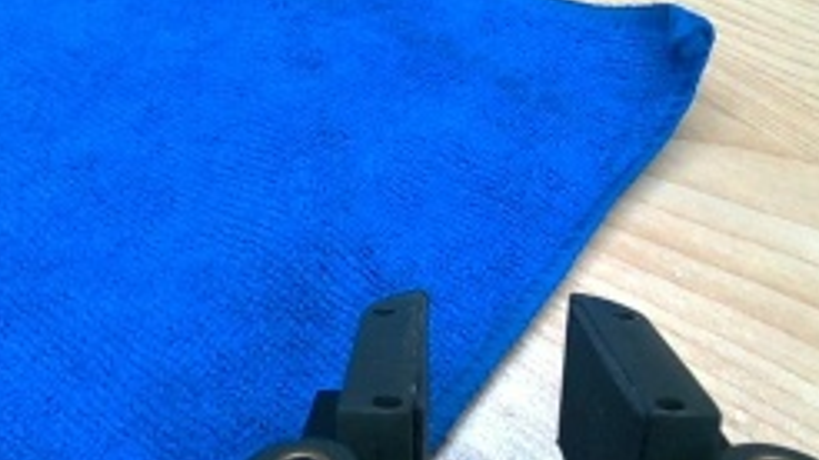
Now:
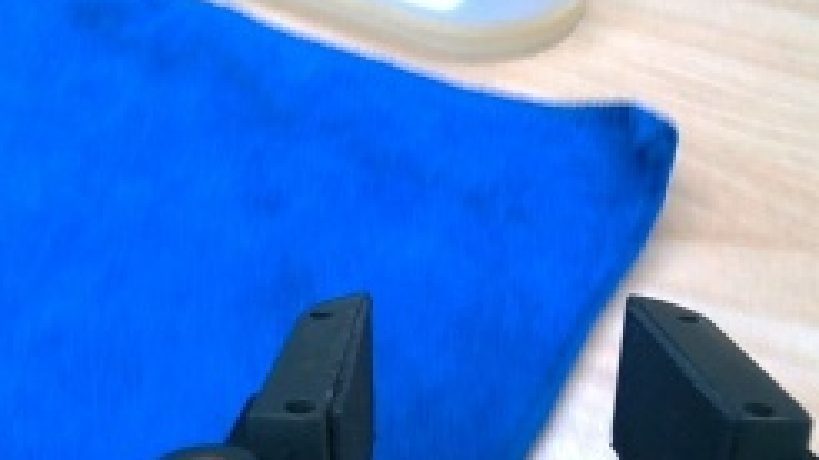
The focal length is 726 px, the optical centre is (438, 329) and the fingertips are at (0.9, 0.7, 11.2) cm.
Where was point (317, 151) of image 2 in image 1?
[360, 27]
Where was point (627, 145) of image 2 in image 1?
[663, 45]
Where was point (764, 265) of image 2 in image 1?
[780, 172]
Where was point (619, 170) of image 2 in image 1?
[652, 70]
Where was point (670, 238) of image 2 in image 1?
[692, 140]
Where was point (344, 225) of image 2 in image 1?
[380, 95]
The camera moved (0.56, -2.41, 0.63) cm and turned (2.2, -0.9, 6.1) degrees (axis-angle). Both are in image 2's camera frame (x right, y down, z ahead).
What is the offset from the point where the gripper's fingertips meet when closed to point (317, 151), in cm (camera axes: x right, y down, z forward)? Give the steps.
Match in image 1: (360, 27)
Lens distortion: small
Corrected for the turn = (360, 27) rotated by (-2.2, 0.9, -6.1) degrees = (343, 69)
Disparity in y = 69 - 151 = -82 px
Pixels from centre = 69 - 329 = -260 px
Depth = (focal length · move down - pixels from centre · move ahead) / disparity = (726 · (-2.41) - (-260) · 0.63) / (-82) = (-1749.66 - (-163.8)) / (-82) = -1585.86 / (-82) = 19.3 cm
Right of the camera = (x - centre x) · depth / focal length = (317 - 438) · 19.3 / 726 = -3.2 cm
Down from the camera = (y - centre y) · depth / focal length = (151 - 329) · 19.3 / 726 = -4.7 cm
Offset = (right, down, depth) - fingertips = (-3.2, -4.7, 19.3) - (0.9, 0.7, 11.2) = (-4.1, -5.4, 8.1) cm
Between the fingers? no
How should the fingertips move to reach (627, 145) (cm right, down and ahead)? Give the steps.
Match in image 1: (663, 45)
Lens distortion: small
Corrected for the turn = (663, 45) rotated by (-2.2, 0.9, -6.1) degrees = (642, 53)
Disparity in y = 53 - 145 = -92 px
Pixels from centre = 53 - 329 = -276 px
Depth = (focal length · move down - pixels from centre · move ahead) / disparity = (726 · (-2.41) - (-276) · 0.63) / (-92) = (-1749.66 - (-173.88)) / (-92) = -1575.78 / (-92) = 17.1 cm
Right of the camera = (x - centre x) · depth / focal length = (627 - 438) · 17.1 / 726 = 4.5 cm
Down from the camera = (y - centre y) · depth / focal length = (145 - 329) · 17.1 / 726 = -4.3 cm
Offset = (right, down, depth) - fingertips = (4.5, -4.3, 17.1) - (0.9, 0.7, 11.2) = (3.6, -5.0, 5.9) cm
Between the fingers? no
